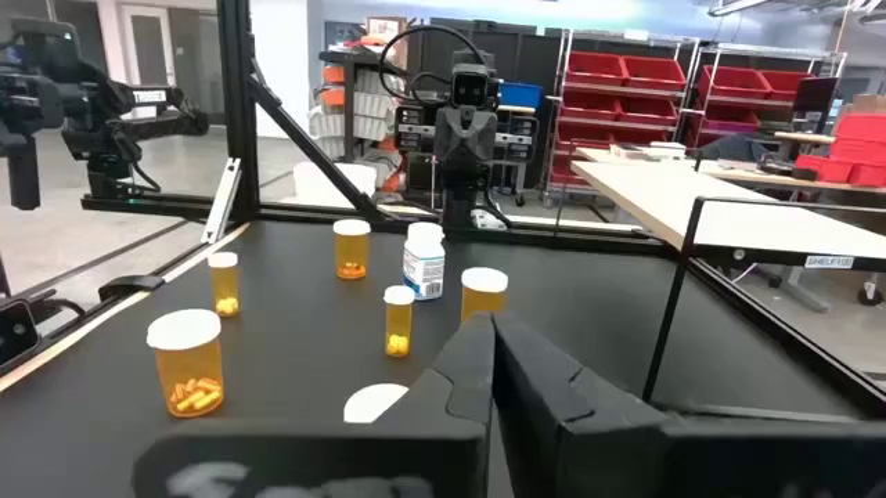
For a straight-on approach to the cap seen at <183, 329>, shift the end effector 19.8 cm left and 10.8 cm down.
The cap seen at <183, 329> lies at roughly 31.6 cm from the camera.
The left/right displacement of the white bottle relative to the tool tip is 3.7 cm left.
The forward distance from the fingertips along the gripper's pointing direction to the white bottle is 38.4 cm.
